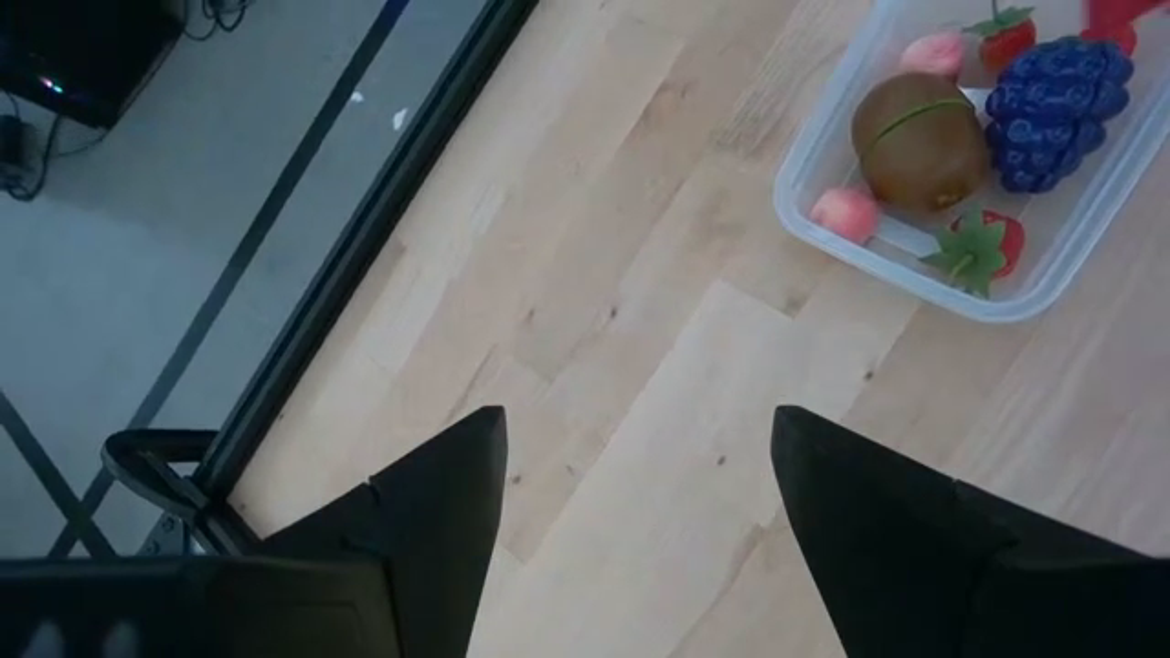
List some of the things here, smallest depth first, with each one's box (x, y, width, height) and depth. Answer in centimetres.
- blue grape bunch: [985, 37, 148, 157]; 24.8 cm
- red strawberry: [921, 208, 105, 90]; 25.7 cm
- brown kiwi: [852, 73, 137, 139]; 25.9 cm
- red strawberry: [1080, 24, 57, 33]; 26.2 cm
- red strawberry: [963, 0, 74, 75]; 27.1 cm
- clear plastic container: [773, 0, 397, 322]; 27.4 cm
- pink toy fruit: [810, 188, 69, 57]; 27.8 cm
- pink toy fruit: [899, 31, 66, 49]; 27.9 cm
- black computer: [0, 0, 183, 128]; 179.7 cm

